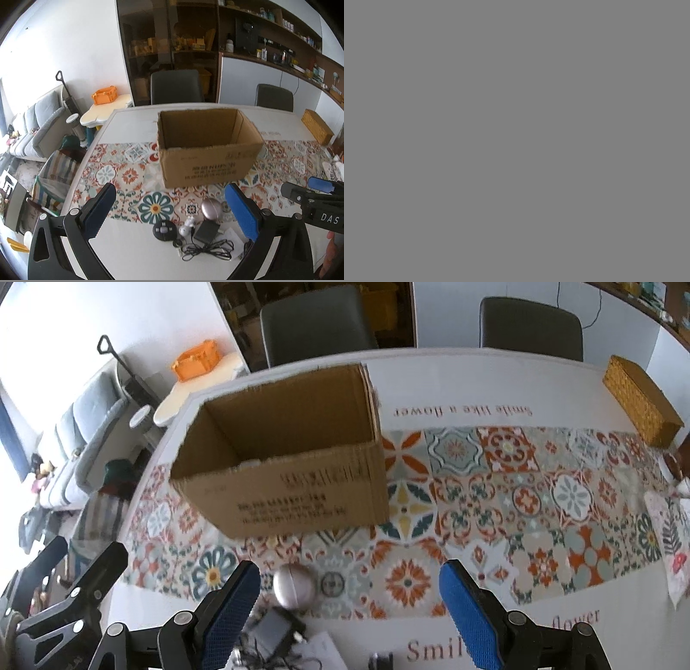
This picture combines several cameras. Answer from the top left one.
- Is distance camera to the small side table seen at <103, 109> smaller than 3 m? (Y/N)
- Y
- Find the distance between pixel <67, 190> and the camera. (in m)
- 0.382 m
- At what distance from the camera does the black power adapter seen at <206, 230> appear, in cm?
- 23.7 cm
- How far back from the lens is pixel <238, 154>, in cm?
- 25.0 cm
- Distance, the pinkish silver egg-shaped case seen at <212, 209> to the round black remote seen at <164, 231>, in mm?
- 120 mm
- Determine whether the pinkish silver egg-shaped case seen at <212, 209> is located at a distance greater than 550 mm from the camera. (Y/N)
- N
